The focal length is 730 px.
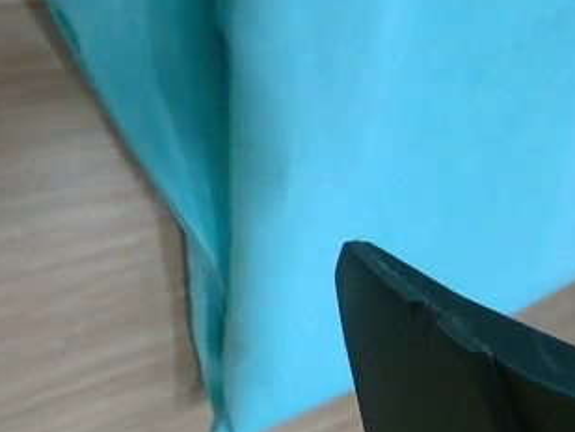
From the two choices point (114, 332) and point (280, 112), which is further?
point (114, 332)

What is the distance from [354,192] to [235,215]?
0.03m

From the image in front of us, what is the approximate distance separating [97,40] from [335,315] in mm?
104

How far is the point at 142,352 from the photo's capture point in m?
0.21

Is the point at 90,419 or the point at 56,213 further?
the point at 90,419

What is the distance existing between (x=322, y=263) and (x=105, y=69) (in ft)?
0.26

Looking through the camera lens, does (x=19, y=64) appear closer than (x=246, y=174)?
Yes

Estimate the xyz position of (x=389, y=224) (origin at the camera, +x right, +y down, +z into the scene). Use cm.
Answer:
(2.7, 0.2, 20.5)

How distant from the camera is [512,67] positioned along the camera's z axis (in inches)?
8.10

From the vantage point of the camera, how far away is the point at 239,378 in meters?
0.21

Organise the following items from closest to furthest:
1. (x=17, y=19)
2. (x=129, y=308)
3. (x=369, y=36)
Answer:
(x=17, y=19)
(x=369, y=36)
(x=129, y=308)

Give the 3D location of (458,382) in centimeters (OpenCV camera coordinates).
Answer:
(2.1, 2.1, 9.7)

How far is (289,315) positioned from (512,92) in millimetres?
87

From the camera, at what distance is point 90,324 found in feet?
0.63

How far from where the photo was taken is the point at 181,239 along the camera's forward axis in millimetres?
199

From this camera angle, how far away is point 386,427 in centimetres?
12.5

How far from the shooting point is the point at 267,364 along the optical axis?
0.677 feet

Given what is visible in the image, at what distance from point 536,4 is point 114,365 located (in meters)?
0.15

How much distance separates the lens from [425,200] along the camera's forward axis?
0.689ft

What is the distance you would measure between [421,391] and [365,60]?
86 millimetres

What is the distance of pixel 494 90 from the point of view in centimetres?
20.6

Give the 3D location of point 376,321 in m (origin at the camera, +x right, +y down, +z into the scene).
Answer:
(0.015, 0.018, 0.129)

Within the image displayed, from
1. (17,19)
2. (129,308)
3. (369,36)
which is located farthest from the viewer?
(129,308)
